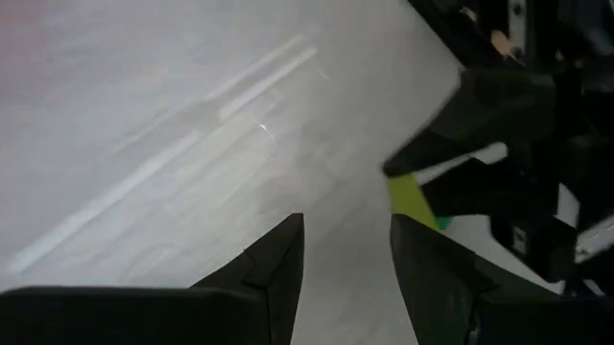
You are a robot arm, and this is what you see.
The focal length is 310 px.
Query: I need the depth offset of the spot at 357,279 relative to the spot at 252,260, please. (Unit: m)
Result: 0.195 m
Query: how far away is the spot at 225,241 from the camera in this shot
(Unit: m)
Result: 0.229 m
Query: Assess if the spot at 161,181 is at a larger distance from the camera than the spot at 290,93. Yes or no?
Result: No
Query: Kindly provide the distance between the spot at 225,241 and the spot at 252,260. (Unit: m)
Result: 0.168 m
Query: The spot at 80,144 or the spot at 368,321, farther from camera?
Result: The spot at 368,321
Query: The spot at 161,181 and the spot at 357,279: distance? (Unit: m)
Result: 0.175 m
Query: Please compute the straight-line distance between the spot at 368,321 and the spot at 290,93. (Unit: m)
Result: 0.217 m
